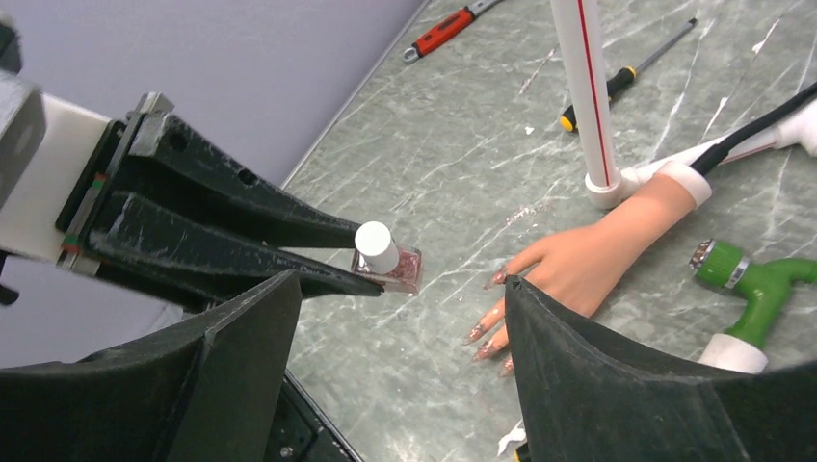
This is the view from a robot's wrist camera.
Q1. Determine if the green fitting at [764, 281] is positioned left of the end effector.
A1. No

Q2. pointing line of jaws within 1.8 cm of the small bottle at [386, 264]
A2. No

